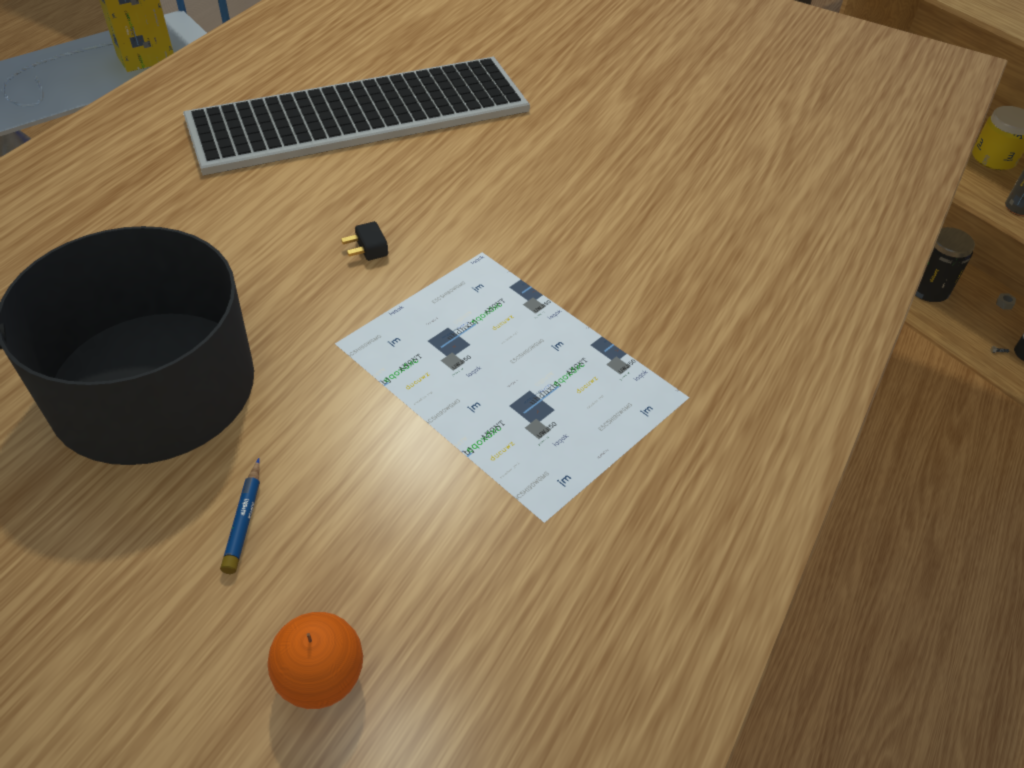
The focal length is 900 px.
**Question:** the depth at the plug located at 368,241, in inches? Leave out the unit.
**Answer:** 39.1

**Question:** Tell me: the spot at pixel 319,118 or the marker located at 241,521, which is nearer the camera?
**Answer:** marker located at 241,521

**Question:** Please compute the straight-line distance between the marker located at 241,521 and the spot at pixel 503,469. (in inches) Leave out the unit.
**Answer:** 9.2

**Question:** Estimate how far the plug located at 368,241 lies from the spot at pixel 45,700 in the physical scene. (in inches) Leave out the unit.
**Answer:** 21.4

**Question:** Is the keyboard located at 350,114 more in the foreground than the spot at pixel 503,469? Answer yes or no.
**Answer:** no

**Question:** Tell me which of the spot at pixel 46,148 and the spot at pixel 359,562 is more distant from the lens.
**Answer:** spot at pixel 46,148

